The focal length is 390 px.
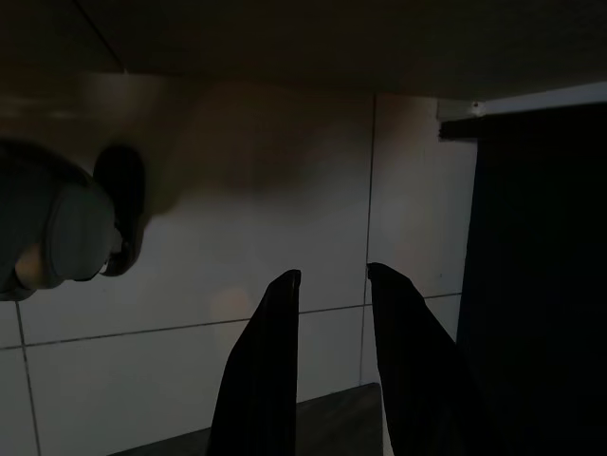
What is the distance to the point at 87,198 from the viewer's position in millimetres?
263

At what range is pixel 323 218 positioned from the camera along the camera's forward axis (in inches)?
25.41

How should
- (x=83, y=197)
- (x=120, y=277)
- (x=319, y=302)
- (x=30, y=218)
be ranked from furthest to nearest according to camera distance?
(x=319, y=302), (x=120, y=277), (x=83, y=197), (x=30, y=218)

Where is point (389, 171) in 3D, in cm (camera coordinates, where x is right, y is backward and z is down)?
(15.0, -66.8, -7.5)

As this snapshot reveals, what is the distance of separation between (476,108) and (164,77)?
1.626 feet

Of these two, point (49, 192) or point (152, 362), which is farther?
point (152, 362)

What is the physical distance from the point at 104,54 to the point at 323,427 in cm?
69.1

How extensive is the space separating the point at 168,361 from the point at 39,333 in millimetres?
187

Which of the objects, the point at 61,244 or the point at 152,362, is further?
the point at 152,362

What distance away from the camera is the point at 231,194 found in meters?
0.59

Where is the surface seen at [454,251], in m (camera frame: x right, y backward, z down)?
(0.292, -0.737, 0.071)

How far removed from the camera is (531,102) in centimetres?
56.8

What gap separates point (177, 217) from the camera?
578mm

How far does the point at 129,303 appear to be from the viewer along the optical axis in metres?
0.58

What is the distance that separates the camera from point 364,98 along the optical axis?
2.051 ft

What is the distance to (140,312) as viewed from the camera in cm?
58.8

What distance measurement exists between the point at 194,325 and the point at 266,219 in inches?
8.16

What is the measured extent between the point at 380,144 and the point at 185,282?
1.284 feet

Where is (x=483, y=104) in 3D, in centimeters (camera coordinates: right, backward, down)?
(29.8, -63.5, -18.2)

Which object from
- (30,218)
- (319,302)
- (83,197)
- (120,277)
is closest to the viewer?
(30,218)

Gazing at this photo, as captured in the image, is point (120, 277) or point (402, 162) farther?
point (402, 162)

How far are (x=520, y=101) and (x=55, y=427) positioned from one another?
864mm

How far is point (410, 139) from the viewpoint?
670 millimetres
